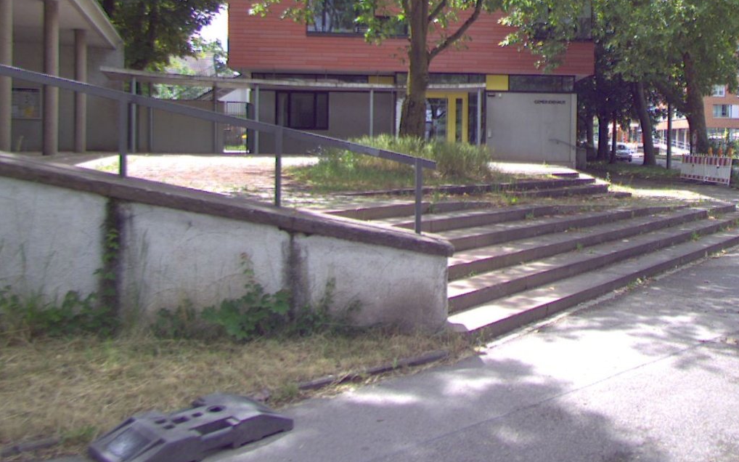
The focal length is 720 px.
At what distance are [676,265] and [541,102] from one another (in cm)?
2101

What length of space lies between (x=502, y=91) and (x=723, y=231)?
18909mm

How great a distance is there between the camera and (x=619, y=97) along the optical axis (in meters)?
38.5

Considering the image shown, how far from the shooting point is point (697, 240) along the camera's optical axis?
28.9 ft

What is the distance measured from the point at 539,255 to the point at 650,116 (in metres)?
34.0

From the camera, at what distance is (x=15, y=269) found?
4.64m

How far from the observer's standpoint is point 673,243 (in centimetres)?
860

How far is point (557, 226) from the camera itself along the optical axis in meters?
8.12

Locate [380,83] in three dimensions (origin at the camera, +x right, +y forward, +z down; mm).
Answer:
(444, 27119, -5359)

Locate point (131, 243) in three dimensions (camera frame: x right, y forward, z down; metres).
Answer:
(-1.39, 4.65, 0.06)

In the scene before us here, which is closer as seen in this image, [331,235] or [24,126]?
[331,235]

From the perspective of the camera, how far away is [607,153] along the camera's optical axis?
151 ft

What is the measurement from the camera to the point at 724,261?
7937 mm

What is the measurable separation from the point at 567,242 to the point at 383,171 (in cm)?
393

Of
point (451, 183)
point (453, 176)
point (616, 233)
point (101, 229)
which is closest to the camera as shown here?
point (101, 229)

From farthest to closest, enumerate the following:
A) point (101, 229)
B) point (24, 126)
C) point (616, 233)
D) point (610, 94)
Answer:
point (610, 94)
point (24, 126)
point (616, 233)
point (101, 229)

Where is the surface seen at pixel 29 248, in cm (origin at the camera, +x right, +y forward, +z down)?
(-195, 465, 8)

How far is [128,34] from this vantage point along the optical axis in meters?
29.5

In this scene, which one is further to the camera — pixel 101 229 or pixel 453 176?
pixel 453 176

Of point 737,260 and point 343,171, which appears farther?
point 343,171

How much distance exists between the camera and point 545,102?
90.9 ft

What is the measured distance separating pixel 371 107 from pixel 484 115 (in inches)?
179

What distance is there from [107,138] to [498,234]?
2295cm
